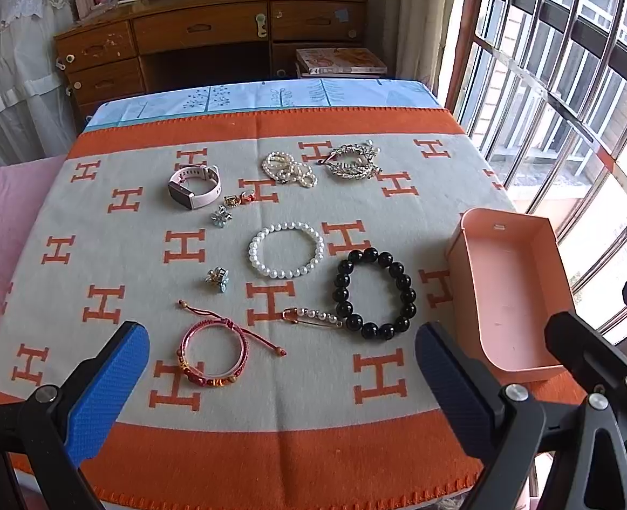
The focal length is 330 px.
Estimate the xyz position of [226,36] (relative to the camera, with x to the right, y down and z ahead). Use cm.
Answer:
(-29.5, -76.9, 95.8)

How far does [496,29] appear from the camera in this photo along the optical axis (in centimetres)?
67.6

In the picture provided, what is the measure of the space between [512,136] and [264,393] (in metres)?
0.926

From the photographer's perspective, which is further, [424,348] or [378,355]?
[378,355]

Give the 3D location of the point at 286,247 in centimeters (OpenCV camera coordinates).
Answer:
(-2.8, -0.8, 34.9)

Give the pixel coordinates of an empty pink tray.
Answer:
[509, 296]

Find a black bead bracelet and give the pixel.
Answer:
(375, 294)

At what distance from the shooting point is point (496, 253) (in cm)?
34.7

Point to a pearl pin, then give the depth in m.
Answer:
(314, 315), 0.302 m

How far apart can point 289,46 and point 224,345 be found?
1116 millimetres

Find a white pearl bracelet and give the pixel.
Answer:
(286, 250)

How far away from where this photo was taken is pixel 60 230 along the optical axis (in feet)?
1.120

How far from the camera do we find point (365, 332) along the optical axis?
0.948 ft

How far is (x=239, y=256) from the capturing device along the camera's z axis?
0.338 metres

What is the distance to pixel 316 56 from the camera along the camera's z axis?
34.91 inches

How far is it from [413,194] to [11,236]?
0.750 m

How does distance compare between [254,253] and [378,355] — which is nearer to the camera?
[378,355]

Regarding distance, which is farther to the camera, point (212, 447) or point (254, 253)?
point (254, 253)

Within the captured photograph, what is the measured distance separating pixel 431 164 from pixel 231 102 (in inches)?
13.78

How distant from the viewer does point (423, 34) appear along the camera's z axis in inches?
25.67

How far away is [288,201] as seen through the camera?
15.26 inches

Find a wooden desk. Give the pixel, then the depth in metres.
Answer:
(206, 31), 0.931 metres

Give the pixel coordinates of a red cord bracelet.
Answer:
[213,353]
